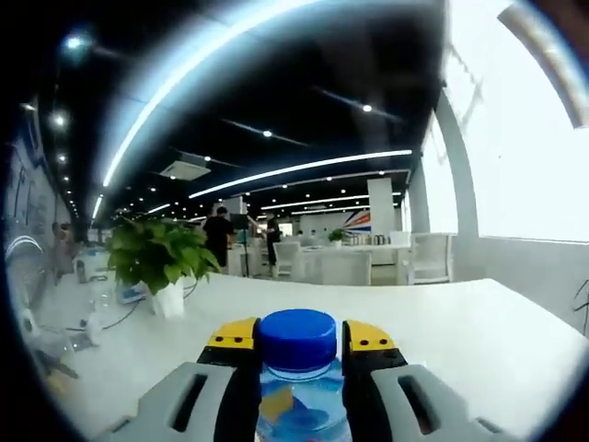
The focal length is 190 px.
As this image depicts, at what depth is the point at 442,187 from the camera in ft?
7.280

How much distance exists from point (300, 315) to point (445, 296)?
27.95 inches

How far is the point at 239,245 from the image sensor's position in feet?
13.802

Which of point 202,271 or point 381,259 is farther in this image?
point 381,259

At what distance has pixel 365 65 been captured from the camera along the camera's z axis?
1.656 metres

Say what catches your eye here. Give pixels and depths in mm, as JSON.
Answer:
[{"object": "Mizone bottle", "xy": [296, 368], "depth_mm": 75}]

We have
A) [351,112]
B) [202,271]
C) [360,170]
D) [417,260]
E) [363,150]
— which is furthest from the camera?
[360,170]

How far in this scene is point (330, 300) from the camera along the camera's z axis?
696 mm

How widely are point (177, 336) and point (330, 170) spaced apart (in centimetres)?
449.7

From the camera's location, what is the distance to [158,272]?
41.8 cm

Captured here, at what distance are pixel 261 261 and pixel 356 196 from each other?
2845 mm

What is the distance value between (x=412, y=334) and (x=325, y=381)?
0.418 m

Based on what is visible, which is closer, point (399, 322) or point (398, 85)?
point (399, 322)

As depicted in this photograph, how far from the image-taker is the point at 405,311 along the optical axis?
1.629 ft

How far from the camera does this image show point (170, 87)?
1354mm

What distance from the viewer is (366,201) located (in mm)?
4805

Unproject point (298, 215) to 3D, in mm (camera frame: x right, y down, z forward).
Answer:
(-100, -279, 5043)

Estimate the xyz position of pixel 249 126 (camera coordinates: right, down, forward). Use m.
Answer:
(-0.865, -1.646, 2.809)
